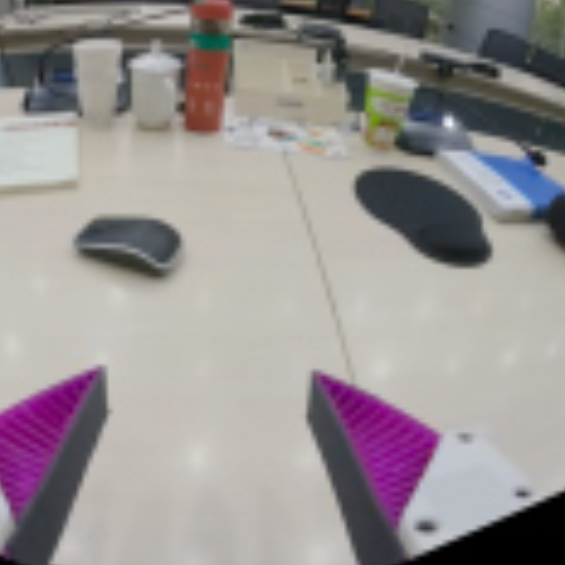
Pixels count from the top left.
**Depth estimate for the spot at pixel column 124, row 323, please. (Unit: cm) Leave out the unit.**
34.5

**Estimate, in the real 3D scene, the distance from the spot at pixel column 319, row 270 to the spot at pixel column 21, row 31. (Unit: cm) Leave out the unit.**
180.4

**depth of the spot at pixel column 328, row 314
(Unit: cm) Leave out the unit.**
40.3

